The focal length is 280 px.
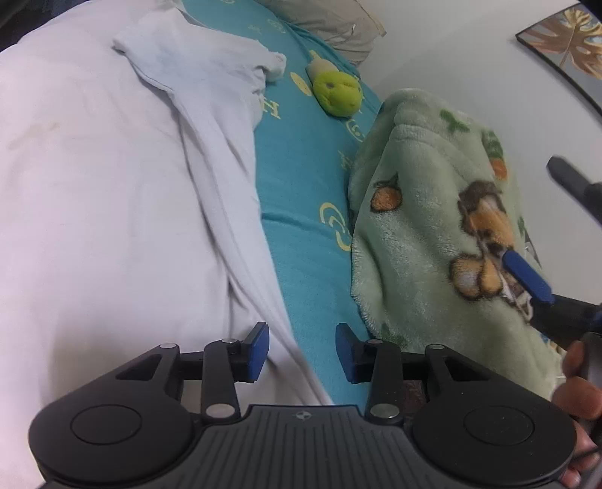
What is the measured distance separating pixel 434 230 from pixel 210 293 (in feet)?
0.799

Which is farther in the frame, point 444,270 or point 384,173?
point 384,173

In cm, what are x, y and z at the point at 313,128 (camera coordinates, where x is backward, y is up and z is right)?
(-45.2, 23.5, 1.6)

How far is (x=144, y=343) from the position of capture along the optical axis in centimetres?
13.9

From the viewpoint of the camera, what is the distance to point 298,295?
25.6 centimetres

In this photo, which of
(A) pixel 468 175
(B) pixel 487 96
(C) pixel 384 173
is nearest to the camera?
(A) pixel 468 175

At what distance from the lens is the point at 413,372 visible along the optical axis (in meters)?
0.087

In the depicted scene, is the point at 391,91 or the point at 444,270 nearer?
the point at 444,270

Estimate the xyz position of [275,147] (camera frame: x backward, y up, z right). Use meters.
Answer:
(-0.331, 0.144, -0.037)

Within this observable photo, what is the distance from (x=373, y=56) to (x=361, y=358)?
1.446 metres

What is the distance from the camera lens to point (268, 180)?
0.294 meters

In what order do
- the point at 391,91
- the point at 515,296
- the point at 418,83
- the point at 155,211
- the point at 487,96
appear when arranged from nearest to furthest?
the point at 155,211 < the point at 515,296 < the point at 487,96 < the point at 418,83 < the point at 391,91

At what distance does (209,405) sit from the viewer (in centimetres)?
6.2

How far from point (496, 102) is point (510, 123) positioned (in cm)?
11.5

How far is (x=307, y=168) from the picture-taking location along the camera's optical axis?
36.8 cm

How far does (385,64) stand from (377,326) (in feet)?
4.479

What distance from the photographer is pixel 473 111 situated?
2.693 feet

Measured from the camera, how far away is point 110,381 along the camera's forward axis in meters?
0.062

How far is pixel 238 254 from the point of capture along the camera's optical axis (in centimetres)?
20.5

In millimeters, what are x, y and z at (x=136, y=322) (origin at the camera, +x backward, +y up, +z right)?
(-139, -35, -98)

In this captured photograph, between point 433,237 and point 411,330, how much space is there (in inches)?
4.23

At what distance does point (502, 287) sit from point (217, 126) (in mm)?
335
